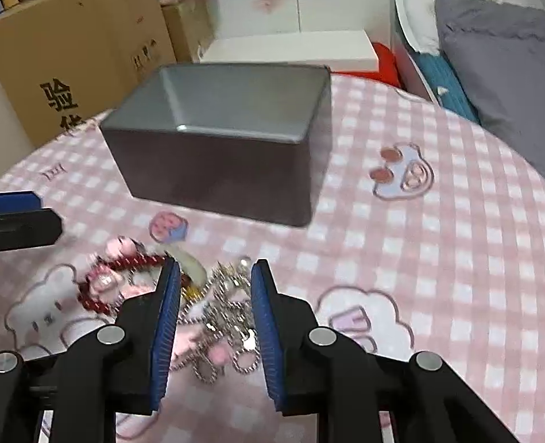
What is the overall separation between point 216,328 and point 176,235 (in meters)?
0.07

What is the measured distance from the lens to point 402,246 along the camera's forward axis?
208 mm

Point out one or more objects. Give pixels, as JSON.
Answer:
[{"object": "silver chains", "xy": [220, 324]}]

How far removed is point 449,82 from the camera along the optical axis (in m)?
0.84

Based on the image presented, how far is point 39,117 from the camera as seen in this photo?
0.85 meters

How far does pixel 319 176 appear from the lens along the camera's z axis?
0.23 metres

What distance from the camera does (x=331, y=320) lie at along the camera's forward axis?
0.598 feet

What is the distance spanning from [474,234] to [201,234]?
18.1cm

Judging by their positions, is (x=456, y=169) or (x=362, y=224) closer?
(x=362, y=224)

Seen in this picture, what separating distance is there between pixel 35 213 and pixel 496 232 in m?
0.27

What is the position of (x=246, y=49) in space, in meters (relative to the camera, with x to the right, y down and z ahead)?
(-0.080, -0.627, 1.197)

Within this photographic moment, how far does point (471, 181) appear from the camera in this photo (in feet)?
0.78

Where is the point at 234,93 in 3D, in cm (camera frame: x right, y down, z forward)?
(-2.3, -8.2, 21.8)

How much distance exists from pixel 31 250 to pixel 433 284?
0.28 meters

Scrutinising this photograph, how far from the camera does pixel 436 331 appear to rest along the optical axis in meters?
0.17

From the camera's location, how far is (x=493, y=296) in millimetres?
177

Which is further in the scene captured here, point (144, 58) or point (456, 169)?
point (144, 58)

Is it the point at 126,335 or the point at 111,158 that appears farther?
the point at 111,158
